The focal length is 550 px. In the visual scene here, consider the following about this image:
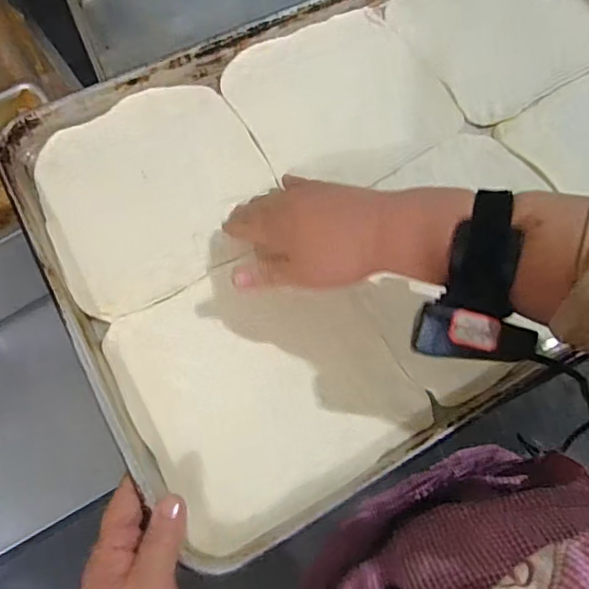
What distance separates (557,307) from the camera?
11.46 inches

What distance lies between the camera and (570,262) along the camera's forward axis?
28.1 cm

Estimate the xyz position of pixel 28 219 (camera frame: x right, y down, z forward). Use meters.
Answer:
(-0.210, -0.060, 0.439)

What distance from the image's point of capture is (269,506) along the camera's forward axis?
371mm

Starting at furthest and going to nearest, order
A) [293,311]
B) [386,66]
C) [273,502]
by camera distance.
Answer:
[386,66] → [293,311] → [273,502]

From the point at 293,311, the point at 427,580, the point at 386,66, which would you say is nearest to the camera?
the point at 427,580

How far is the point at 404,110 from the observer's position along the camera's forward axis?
50.5 cm

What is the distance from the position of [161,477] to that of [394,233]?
0.229 m

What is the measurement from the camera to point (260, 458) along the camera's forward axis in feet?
1.269

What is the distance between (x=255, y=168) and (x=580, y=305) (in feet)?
0.964

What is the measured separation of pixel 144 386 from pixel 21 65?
529 mm

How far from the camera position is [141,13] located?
1.948 feet

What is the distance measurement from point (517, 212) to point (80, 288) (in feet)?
1.055

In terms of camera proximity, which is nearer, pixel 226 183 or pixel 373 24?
pixel 226 183

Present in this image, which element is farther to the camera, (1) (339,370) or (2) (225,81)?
(2) (225,81)

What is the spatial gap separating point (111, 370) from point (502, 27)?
0.504 metres

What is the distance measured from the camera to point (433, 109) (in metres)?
0.505

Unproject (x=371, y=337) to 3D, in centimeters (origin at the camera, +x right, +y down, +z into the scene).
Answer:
(5.9, 3.2, 41.4)

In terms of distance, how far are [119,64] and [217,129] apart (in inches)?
6.68

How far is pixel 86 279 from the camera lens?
0.436 m

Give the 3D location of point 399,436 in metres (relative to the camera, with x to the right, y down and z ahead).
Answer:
(0.075, 0.100, 0.383)

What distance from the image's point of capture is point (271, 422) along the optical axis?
397 millimetres

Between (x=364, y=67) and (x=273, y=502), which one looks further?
(x=364, y=67)
